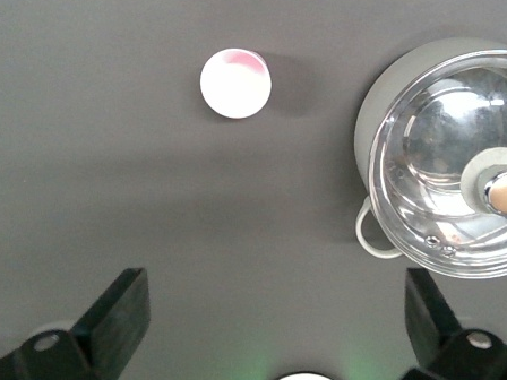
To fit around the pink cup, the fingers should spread 7.8 centimetres.
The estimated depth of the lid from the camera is 40.4 centimetres.
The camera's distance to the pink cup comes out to 48.1 centimetres.
